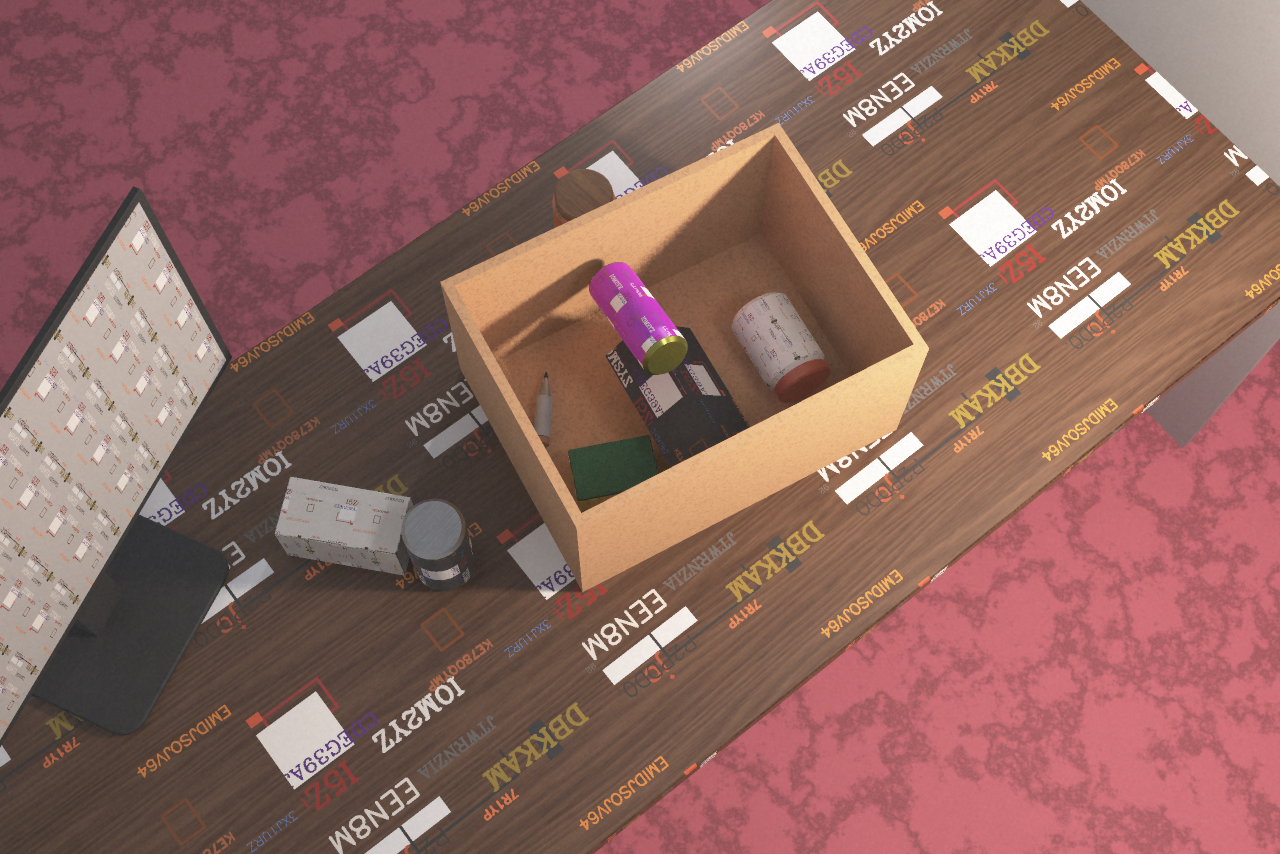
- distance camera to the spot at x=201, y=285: 8.6 ft
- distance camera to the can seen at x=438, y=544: 5.5 ft
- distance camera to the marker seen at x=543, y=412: 6.0 ft
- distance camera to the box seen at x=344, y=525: 5.7 ft
